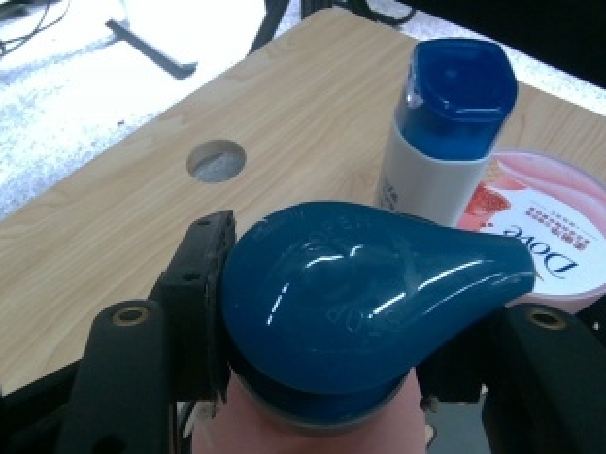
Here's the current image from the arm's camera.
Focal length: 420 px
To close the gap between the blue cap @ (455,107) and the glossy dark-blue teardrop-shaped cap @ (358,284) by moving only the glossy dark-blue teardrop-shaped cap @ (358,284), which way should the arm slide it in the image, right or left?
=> right
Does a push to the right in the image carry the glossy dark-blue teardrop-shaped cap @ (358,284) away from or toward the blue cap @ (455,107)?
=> toward
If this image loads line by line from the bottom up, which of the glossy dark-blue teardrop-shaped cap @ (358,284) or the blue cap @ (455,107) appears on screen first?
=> the glossy dark-blue teardrop-shaped cap
